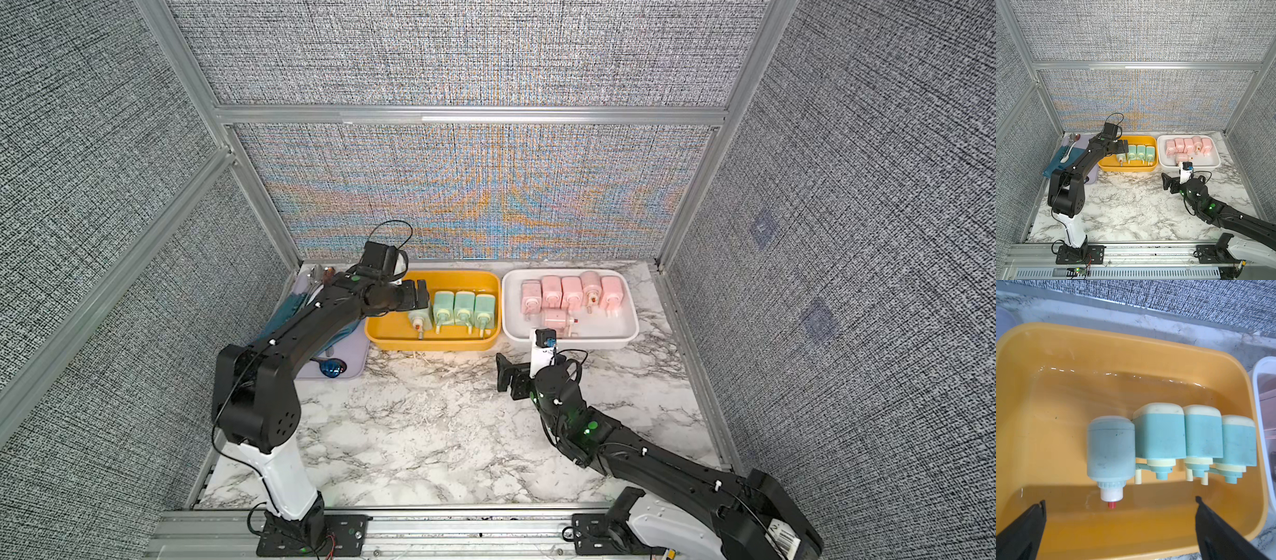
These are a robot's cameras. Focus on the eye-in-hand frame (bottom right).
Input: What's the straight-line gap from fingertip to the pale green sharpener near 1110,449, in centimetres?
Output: 6.4 cm
